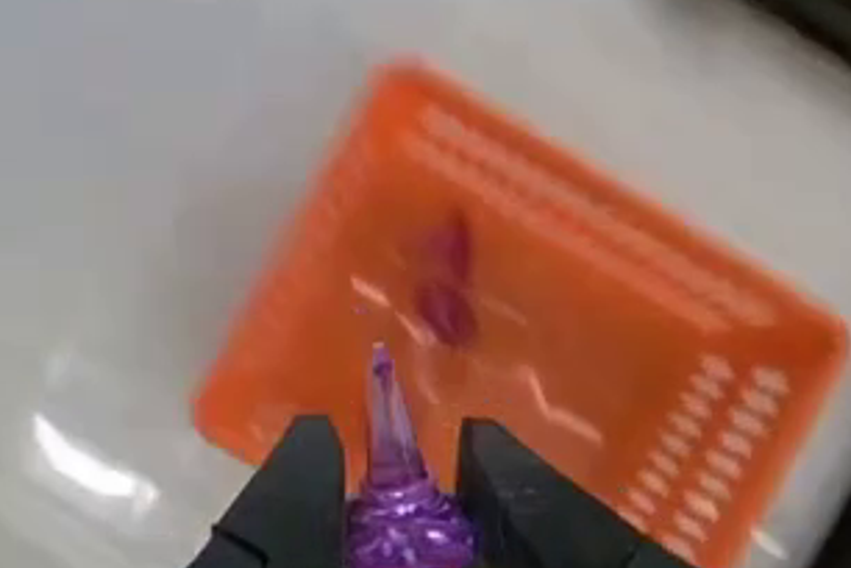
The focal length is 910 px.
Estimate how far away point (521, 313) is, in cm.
29.5
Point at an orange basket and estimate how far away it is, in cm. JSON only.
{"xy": [577, 324], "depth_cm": 29.8}
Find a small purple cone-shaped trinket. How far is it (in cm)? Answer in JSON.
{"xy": [410, 535], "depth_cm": 8.8}
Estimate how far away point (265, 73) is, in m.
0.289
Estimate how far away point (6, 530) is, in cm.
28.3
